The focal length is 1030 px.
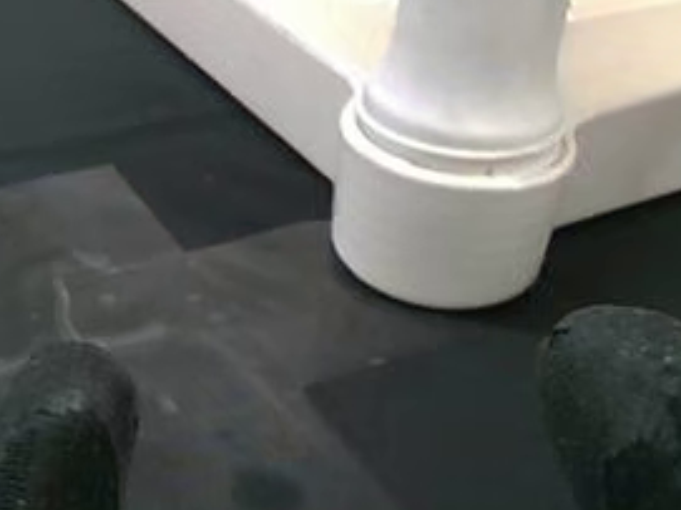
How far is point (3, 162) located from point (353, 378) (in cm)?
12.7

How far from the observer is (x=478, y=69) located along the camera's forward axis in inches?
8.50

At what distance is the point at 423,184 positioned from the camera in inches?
8.85

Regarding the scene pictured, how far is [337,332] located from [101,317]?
0.055 meters

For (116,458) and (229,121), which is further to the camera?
(229,121)

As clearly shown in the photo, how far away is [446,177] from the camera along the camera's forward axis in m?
0.224

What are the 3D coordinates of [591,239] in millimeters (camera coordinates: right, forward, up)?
(66, 277, 4)

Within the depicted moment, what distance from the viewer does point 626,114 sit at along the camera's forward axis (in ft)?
0.857

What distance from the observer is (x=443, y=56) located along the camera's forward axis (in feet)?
0.711

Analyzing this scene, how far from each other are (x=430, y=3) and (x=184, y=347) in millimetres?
92

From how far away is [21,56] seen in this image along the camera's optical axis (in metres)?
0.337

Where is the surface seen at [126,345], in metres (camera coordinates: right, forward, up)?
(-0.048, 0.229, -0.020)

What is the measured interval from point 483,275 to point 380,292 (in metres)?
0.028

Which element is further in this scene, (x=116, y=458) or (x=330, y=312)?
(x=330, y=312)

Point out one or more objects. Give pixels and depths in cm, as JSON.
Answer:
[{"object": "socket", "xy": [453, 194], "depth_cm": 22.4}]

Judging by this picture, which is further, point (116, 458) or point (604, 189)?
point (604, 189)

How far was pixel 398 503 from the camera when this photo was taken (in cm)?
19.9

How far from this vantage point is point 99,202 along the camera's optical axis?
0.901 feet
